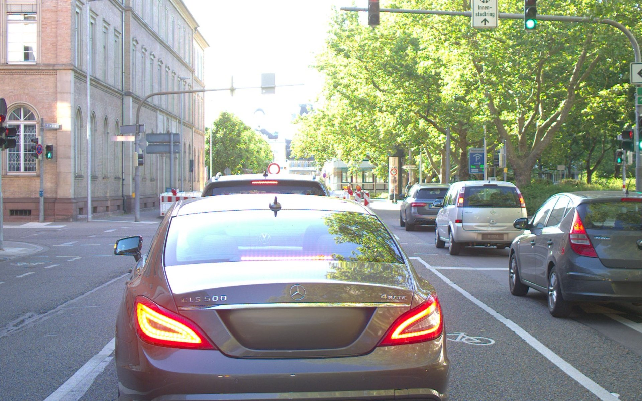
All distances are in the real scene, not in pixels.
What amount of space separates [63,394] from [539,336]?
5.22 metres

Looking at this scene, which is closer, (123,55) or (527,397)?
(527,397)

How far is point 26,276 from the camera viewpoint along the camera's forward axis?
19.3 metres

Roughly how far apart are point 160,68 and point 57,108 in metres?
19.9

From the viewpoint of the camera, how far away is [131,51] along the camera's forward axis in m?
56.0

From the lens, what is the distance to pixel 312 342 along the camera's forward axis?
5759 millimetres

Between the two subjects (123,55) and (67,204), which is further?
(123,55)

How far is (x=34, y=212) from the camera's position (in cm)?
4458

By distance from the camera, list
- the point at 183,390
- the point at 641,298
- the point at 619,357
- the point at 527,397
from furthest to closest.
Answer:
the point at 641,298, the point at 619,357, the point at 527,397, the point at 183,390

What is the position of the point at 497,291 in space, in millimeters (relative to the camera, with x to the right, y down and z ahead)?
(2557, 1360, 16450)

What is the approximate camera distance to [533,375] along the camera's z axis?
30.3 ft

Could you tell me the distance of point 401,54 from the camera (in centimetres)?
7054

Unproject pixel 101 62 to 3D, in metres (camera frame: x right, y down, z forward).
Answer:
(-9.33, -5.73, 49.14)

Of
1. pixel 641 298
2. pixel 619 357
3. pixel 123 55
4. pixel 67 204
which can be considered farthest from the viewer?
pixel 123 55

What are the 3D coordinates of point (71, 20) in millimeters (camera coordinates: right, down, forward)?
(-9556, -6758, 44200)

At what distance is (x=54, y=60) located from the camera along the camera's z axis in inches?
1746

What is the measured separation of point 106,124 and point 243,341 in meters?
45.3

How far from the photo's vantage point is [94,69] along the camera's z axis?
46901 mm

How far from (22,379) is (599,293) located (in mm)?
6287

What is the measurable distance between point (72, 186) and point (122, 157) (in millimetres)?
9609

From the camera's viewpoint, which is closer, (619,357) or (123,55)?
(619,357)

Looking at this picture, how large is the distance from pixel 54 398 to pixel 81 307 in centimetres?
607

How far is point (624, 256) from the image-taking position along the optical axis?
12380 mm
